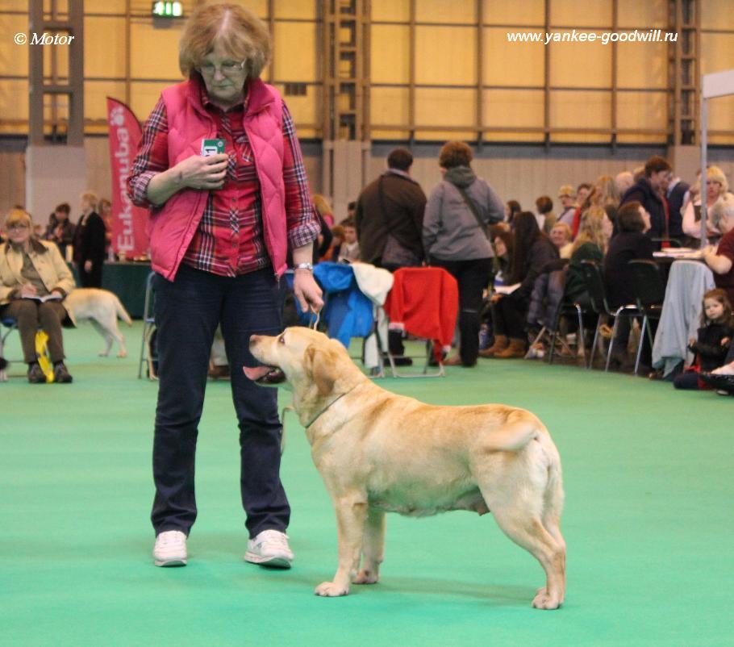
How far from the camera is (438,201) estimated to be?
31.9 ft

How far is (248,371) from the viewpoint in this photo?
3.48 meters

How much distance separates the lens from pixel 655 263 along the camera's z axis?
930cm

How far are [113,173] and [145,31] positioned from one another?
798 cm

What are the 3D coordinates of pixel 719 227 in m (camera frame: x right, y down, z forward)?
(2.66, -0.72, 9.43)

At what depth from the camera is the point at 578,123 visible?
23.9 m

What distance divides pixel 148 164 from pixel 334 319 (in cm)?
556

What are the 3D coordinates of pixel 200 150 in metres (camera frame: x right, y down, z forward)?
(-0.46, -0.48, 3.48)

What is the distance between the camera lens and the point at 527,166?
23.8m

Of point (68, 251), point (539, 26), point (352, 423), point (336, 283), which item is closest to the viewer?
point (352, 423)

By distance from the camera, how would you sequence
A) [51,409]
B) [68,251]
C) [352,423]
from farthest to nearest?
[68,251]
[51,409]
[352,423]

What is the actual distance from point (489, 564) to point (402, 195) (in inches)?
251

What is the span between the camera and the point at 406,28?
23.4 m

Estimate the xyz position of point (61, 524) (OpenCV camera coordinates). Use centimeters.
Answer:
(-102, 67, 418)

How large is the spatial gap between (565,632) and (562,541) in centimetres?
26

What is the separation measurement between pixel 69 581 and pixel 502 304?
8.13 metres

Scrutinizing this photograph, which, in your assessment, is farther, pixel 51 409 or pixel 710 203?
pixel 710 203

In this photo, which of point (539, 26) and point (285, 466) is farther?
point (539, 26)

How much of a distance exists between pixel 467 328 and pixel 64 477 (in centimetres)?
540

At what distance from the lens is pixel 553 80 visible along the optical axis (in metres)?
23.8

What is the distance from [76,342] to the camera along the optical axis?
13328 mm

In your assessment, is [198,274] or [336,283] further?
[336,283]

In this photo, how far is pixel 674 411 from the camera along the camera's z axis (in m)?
7.41
